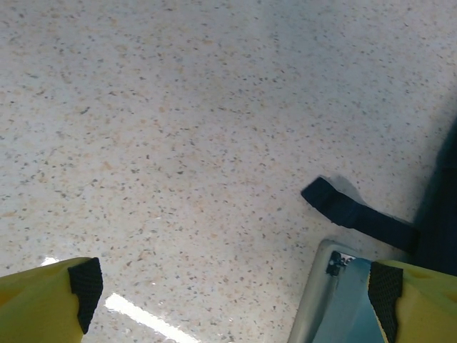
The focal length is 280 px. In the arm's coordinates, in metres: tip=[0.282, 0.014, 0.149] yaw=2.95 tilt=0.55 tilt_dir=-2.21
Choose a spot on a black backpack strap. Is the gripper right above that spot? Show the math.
Black backpack strap: pixel (353, 213)
Spot straight below the gripper: (190, 215)
Offset right in the image: about 0.134 m
Offset up in the image: about 0.001 m
Image right, in the arm's axes = (cos(yaw), sin(yaw)) = (cos(2.95), sin(2.95)) = (-0.982, 0.190)
Image up, in the arm's axes = (-sin(yaw), cos(yaw)) = (-0.190, -0.982)
Move = offset right * image right + offset up * image up = 0.134 * (-0.982, 0.190) + 0.001 * (-0.190, -0.982) = (-0.132, 0.024) m
New position = tip + move = (0.282, 0.014) + (-0.132, 0.024) = (0.150, 0.038) m
Distance to move = sqrt((-0.132)^2 + 0.024^2) = 0.134 m
Lined up (within 0.02 m)? 0.134 >= 0.02, so no
